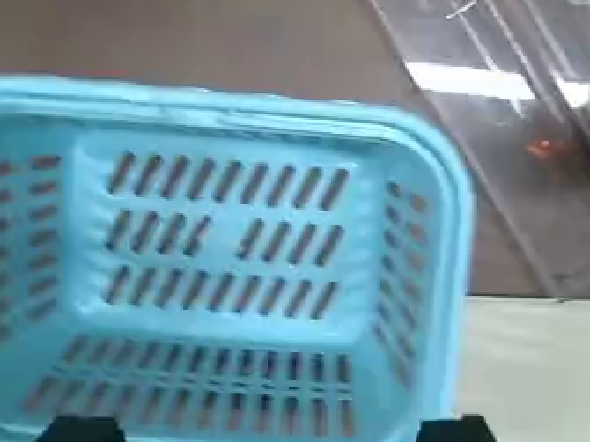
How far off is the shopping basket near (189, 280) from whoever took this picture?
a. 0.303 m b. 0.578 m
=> b.
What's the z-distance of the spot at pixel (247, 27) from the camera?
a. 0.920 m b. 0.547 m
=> b.
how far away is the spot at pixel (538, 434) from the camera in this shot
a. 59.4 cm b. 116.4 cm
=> a.
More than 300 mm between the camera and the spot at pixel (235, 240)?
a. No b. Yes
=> b.
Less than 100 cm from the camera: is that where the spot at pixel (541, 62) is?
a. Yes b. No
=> a.
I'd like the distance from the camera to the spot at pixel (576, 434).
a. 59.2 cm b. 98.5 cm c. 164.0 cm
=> a.
